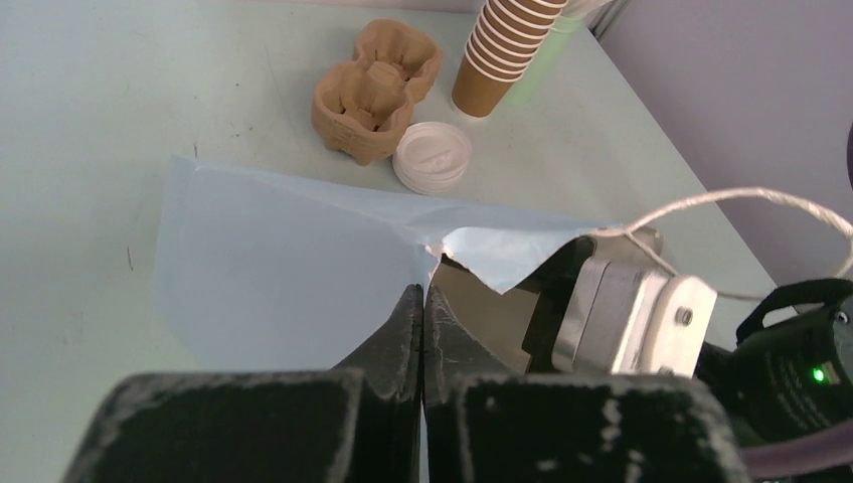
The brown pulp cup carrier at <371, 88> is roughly 10.2 centimetres across.
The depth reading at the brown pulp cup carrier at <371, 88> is 51.7 centimetres.
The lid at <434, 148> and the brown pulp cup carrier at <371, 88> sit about 10.4 centimetres from each other.
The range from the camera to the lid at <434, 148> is 54.4 centimetres.
